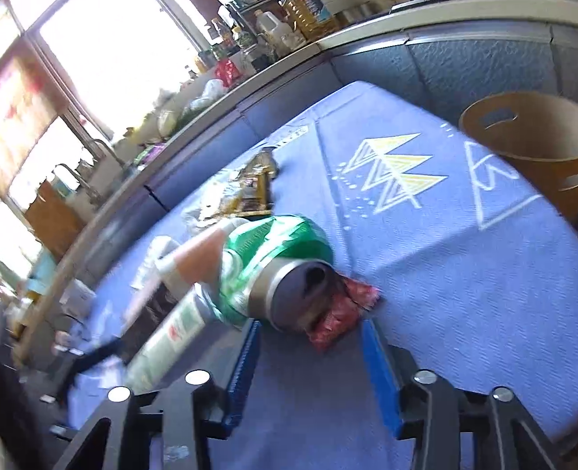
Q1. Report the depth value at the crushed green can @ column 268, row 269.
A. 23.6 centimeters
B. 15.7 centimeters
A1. B.

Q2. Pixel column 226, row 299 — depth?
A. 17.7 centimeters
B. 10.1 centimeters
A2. A.

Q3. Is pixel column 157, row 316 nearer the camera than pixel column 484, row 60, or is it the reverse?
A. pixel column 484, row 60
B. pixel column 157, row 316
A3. B.

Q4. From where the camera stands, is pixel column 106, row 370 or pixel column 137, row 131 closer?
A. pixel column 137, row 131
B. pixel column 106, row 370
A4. B.

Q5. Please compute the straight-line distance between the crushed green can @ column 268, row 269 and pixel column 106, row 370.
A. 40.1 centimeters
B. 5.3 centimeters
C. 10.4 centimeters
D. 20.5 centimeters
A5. A.

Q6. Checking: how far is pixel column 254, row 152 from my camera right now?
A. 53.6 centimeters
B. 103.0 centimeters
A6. A.

